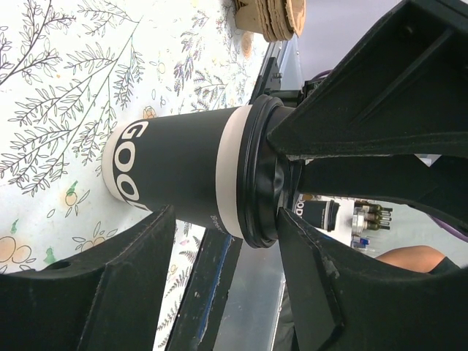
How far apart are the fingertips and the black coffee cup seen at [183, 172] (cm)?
3.1 centimeters.

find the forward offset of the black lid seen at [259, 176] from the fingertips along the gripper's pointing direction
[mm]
6 millimeters.

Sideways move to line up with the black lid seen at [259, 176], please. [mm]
Right by 16 millimeters.

